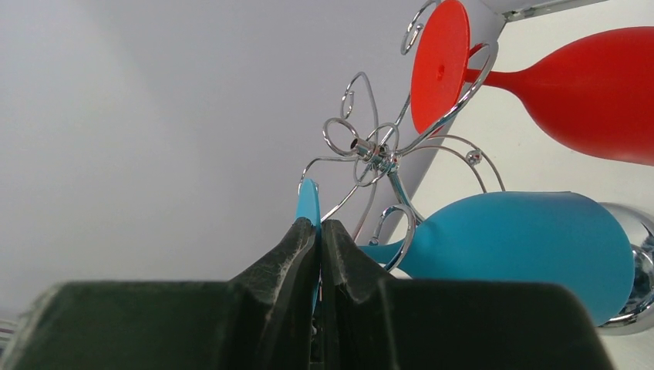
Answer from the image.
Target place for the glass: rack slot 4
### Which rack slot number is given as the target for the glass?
Slot 4

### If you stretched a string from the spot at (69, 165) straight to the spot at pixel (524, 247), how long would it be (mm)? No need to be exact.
735

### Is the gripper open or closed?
Closed, or very nearly so

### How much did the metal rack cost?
Can't tell from the photo

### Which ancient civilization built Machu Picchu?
The Inca

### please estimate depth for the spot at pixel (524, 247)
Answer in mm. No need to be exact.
152

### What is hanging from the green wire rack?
The rack is silver, not green; colored stemware-like items hang from it

